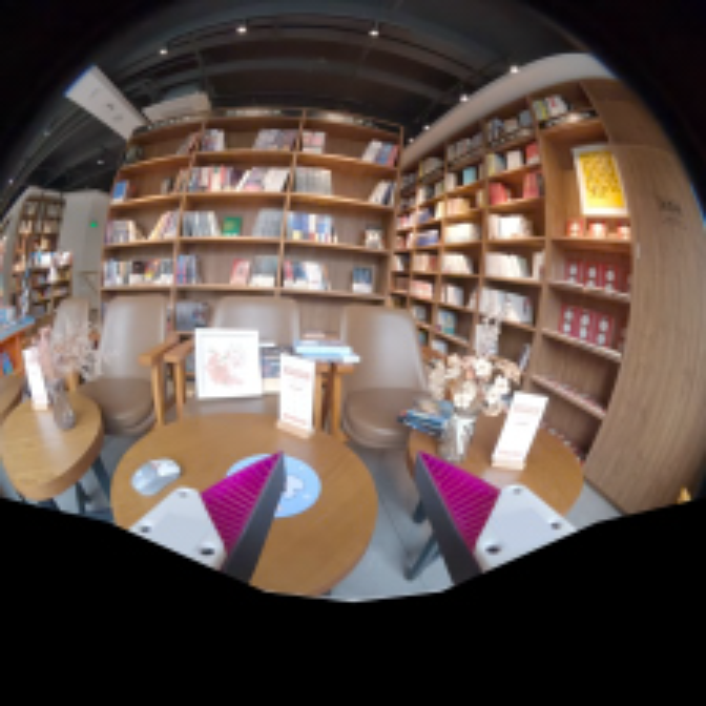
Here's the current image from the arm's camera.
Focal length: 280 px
Question: Okay, how far behind the round wooden table at pixel [316, 540] does the spot at pixel [395, 196] sit? I need it in cm. Answer in JSON.
Answer: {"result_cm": 164}

Question: Distance of the card at pixel [521, 433] from the lens? I need it in cm. Answer in JSON.
Answer: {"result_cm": 60}

Question: What depth would a depth sensor at the camera report for the spot at pixel [338, 531]? I need it in cm. Answer in JSON.
Answer: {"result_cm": 41}

Question: In this picture, how far from the camera is the spot at pixel [237, 212]? I need it in cm. Answer in JSON.
Answer: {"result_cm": 199}

